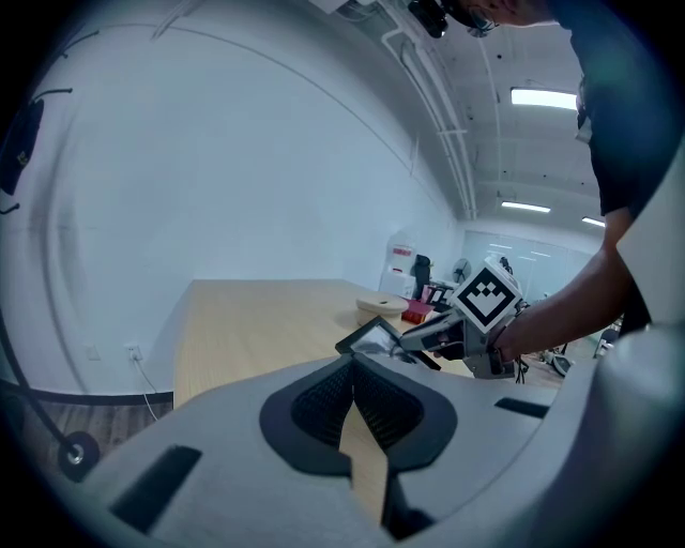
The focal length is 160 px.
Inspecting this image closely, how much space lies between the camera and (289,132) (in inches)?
29.31

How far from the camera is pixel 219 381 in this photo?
197 mm

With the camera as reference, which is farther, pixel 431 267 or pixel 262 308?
pixel 431 267

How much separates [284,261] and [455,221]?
193.17 inches

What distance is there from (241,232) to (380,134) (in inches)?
61.00

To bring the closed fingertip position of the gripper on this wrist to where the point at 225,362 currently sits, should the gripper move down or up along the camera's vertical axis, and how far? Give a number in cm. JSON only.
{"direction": "down", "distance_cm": 11.3}

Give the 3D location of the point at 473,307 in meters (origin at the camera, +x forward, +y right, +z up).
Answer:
(0.159, 0.146, -0.038)

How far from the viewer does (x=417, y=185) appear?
1999 mm

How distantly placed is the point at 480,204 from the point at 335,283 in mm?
5321

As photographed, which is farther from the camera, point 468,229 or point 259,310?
point 468,229

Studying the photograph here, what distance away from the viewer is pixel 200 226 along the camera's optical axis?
23.11 inches

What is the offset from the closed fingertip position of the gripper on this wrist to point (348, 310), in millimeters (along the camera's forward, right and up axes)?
(535, -7, -91)

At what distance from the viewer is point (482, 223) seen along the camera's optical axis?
3.85 meters

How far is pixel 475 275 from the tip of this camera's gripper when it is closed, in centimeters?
15.9

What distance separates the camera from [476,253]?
400.0cm

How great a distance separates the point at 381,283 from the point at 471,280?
63.98 inches

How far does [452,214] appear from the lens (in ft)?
12.10

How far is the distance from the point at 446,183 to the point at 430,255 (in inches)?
70.60

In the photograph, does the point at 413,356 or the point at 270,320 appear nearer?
the point at 413,356

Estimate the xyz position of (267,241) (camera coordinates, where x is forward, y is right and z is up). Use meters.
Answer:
(0.847, -0.458, 0.193)

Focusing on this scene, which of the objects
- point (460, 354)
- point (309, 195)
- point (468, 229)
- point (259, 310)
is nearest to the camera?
point (460, 354)

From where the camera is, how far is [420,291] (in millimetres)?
2329

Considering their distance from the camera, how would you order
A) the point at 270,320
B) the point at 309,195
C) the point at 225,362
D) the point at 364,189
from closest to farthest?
1. the point at 225,362
2. the point at 270,320
3. the point at 309,195
4. the point at 364,189

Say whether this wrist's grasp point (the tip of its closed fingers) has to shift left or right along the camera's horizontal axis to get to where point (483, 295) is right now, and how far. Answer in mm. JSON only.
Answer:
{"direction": "right", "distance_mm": 146}

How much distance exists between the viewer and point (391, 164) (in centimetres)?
148.3

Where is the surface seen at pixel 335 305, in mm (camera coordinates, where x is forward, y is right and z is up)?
(682, -54, -130)

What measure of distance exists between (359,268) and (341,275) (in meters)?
0.21
